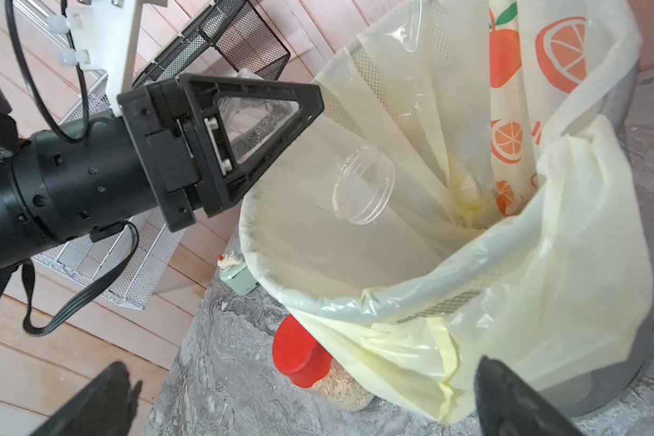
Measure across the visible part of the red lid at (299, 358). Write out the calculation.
Real span: about 6.8 cm
Edges: (276, 333), (320, 379)
Apparent span = sqrt((320 - 276)^2 + (379 - 333)^2) = 64 px
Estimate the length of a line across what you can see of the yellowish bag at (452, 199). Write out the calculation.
Real span: about 19.1 cm
Edges: (253, 273), (617, 140)
Apparent span = sqrt((617 - 253)^2 + (273 - 140)^2) = 388 px
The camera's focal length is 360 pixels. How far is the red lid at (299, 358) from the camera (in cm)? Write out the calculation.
Depth = focal length * real span / apparent span = 360 * 6.8 / 64 = 38.2 cm
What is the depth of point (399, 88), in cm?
35.0
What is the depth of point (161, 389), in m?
0.73
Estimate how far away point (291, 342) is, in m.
0.39
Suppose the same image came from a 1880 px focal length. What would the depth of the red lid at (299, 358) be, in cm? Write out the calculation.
Depth = focal length * real span / apparent span = 1880 * 6.8 / 64 = 199.8 cm
